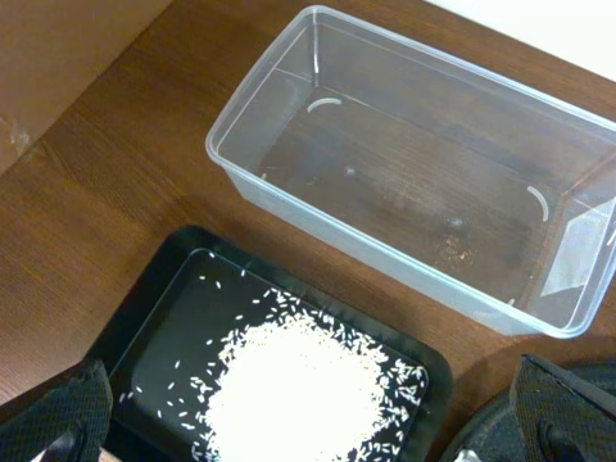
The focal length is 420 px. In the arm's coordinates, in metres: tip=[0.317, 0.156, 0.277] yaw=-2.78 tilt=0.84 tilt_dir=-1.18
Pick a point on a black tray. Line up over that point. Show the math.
Black tray: pixel (177, 313)
Where the gripper would land: (322, 394)
Gap right in the image ≈ -0.134 m
Gap up in the image ≈ 0.069 m
Image right, in the arm's axes = (cos(yaw), sin(yaw)) = (cos(-2.78), sin(-2.78)) = (-0.935, -0.354)
Image up, in the arm's axes = (-sin(yaw), cos(yaw)) = (0.354, -0.935)
Move = gap right × image right + gap up × image up = -0.134 × (-0.935, -0.354) + 0.069 × (0.354, -0.935) = (0.150, -0.017) m
Target = tip + move = (0.317, 0.156) + (0.150, -0.017) = (0.467, 0.139) m
Length of the move = √(0.150² + (-0.017)²) = 0.151 m
Lined up to begin with (within 0.02 m)? 0.151 ≥ 0.02, so no
